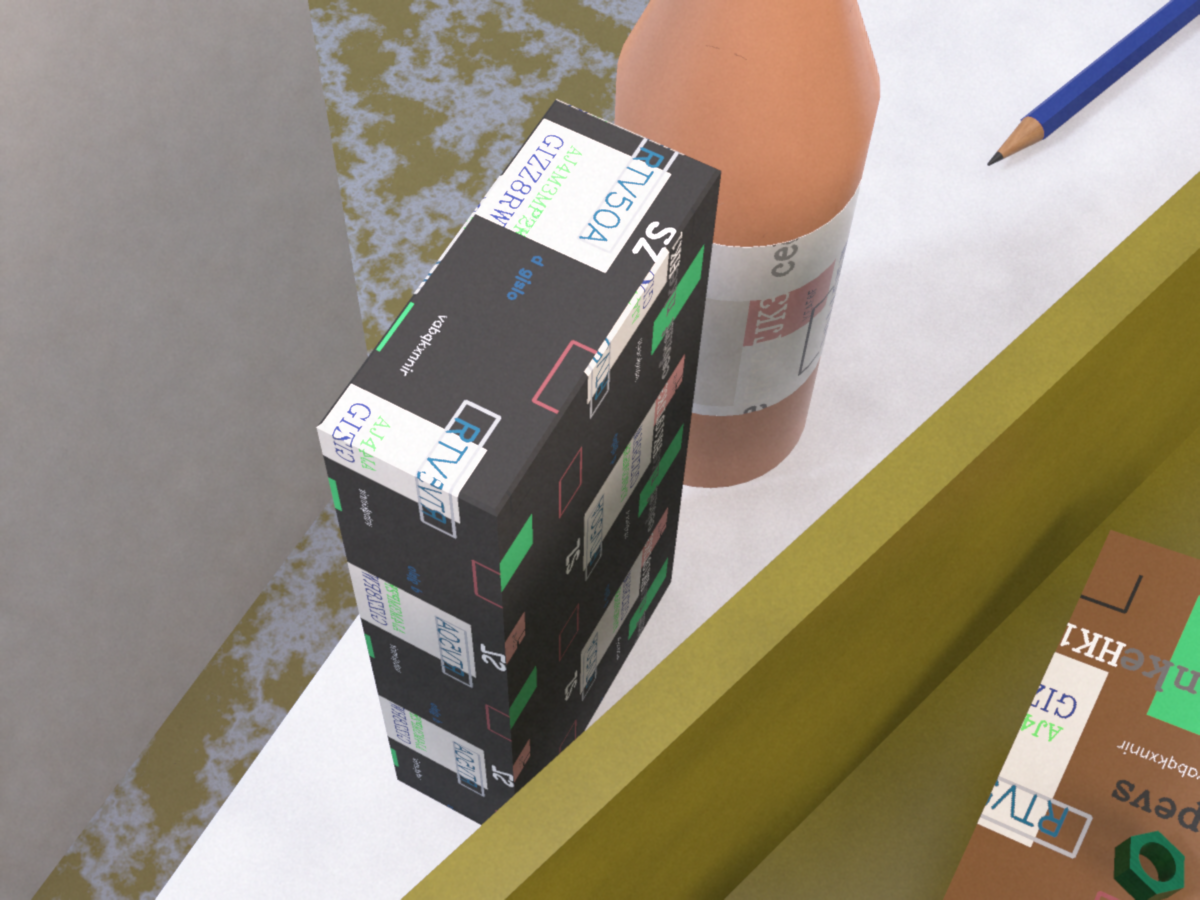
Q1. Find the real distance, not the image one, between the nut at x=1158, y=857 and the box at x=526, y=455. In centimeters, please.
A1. around 17.5 centimetres

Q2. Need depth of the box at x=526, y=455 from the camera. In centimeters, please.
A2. around 31.0 centimetres

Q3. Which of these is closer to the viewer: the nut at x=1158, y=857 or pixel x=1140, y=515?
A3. the nut at x=1158, y=857

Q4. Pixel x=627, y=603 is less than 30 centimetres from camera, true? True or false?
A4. false

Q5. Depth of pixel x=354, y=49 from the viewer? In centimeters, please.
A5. around 164.4 centimetres

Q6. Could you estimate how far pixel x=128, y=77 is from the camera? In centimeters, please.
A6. around 90.1 centimetres

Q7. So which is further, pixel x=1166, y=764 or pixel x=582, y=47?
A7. pixel x=582, y=47

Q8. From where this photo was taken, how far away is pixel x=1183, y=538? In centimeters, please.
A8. around 50.6 centimetres

